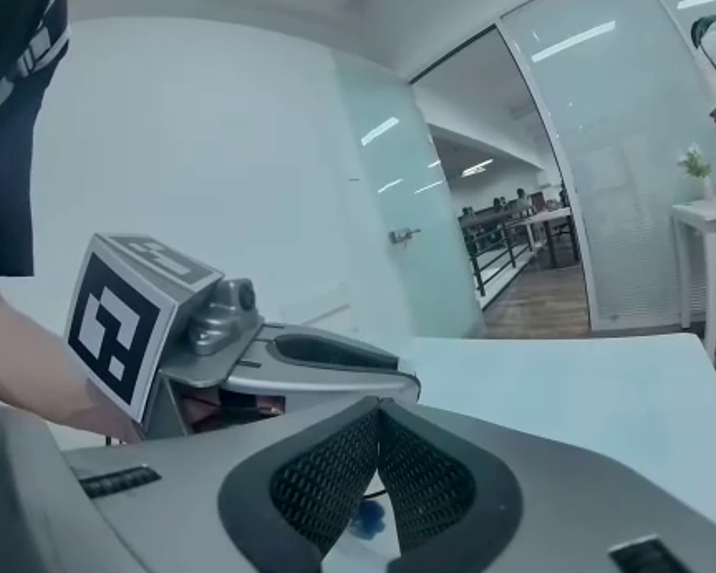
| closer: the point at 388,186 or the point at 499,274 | the point at 388,186 |
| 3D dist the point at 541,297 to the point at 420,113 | 7.0ft |
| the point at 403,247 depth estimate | 5.0ft |
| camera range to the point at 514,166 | 9.9ft |
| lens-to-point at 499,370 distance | 1.0ft |
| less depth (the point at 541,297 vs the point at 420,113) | the point at 420,113 |
